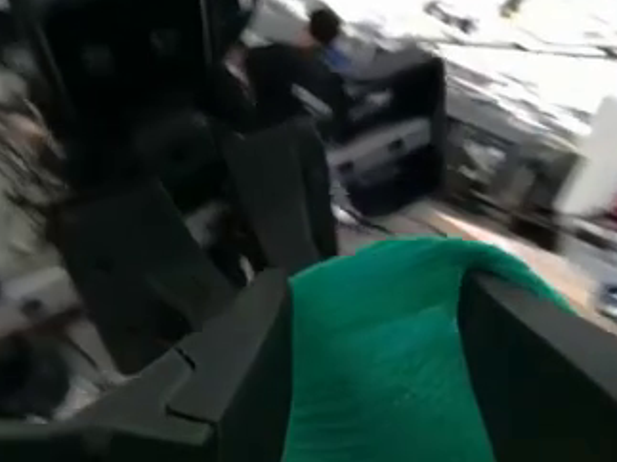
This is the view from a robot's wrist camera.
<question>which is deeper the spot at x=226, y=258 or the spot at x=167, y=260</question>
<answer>The spot at x=226, y=258, it's more distant.</answer>
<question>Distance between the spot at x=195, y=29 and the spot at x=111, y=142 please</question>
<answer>Looks like 0.035 meters.</answer>
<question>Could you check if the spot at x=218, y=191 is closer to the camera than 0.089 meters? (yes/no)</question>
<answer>No.</answer>
